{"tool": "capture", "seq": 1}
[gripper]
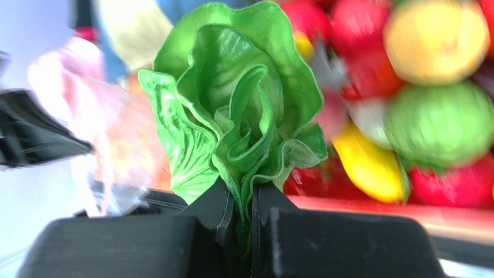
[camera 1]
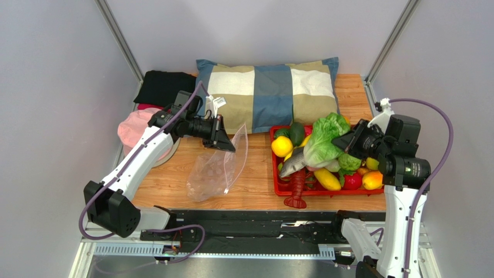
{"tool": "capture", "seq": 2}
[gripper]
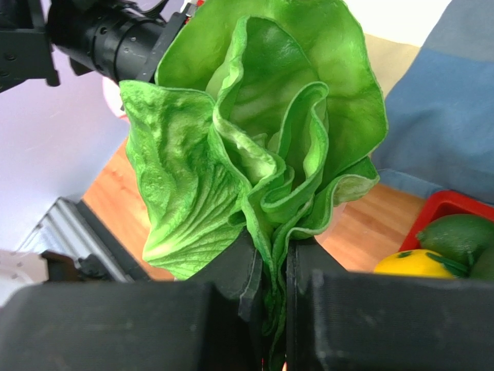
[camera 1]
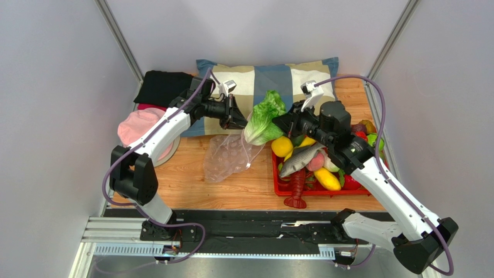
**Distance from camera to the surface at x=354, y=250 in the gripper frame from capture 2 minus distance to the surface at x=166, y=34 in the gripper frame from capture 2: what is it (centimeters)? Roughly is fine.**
20 cm.

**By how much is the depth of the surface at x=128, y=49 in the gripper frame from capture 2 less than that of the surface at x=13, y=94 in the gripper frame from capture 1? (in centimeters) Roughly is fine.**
7 cm.

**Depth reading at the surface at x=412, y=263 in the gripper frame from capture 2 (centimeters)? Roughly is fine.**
27 cm.

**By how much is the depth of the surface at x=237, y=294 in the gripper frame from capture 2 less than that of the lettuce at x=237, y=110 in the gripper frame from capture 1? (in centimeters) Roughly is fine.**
4 cm.

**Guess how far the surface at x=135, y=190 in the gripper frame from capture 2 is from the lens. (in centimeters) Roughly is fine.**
68 cm.

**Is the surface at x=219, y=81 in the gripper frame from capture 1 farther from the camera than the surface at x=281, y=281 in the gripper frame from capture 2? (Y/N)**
Y.

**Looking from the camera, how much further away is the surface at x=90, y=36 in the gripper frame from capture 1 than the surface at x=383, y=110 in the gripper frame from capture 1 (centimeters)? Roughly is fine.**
43 cm.

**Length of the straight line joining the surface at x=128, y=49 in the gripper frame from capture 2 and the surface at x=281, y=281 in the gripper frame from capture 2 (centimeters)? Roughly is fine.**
22 cm.

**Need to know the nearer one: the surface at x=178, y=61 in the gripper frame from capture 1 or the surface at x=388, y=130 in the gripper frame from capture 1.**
The surface at x=178, y=61 in the gripper frame from capture 1.

